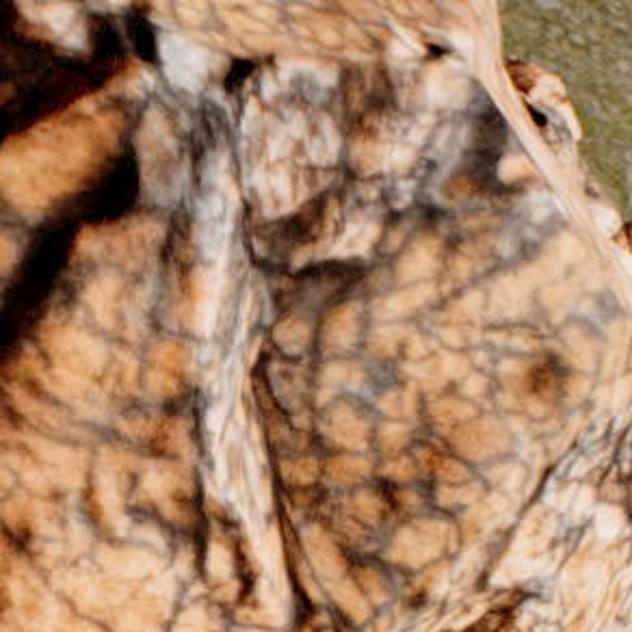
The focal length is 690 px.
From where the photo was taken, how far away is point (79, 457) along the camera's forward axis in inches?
197

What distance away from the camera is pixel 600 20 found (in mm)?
30063

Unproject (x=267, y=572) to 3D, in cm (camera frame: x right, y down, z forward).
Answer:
(-41, 215, 554)

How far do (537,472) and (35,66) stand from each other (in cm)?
541

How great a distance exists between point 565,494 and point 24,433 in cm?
502

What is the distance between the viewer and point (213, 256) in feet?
17.4

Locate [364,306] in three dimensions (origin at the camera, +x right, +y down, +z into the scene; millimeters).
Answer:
(385, -34, 6575)

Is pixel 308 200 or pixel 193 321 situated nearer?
pixel 193 321

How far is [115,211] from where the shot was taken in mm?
4922

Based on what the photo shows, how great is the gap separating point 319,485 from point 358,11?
13.5 ft

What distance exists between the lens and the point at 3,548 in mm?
4966

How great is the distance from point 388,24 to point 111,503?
474 centimetres

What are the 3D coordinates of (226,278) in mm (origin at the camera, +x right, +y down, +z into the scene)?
(-720, -259, 5415)

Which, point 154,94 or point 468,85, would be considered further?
point 468,85

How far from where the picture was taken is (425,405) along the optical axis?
647cm

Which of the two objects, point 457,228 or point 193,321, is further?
point 457,228

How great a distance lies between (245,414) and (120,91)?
279cm

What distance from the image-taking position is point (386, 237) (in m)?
6.70

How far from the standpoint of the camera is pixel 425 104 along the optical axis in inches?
265

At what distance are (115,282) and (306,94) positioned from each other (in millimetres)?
2280

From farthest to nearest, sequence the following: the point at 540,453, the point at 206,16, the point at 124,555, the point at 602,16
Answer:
the point at 602,16
the point at 540,453
the point at 206,16
the point at 124,555

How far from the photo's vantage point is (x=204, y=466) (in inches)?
208

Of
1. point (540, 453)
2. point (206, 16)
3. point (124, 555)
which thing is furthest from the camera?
point (540, 453)
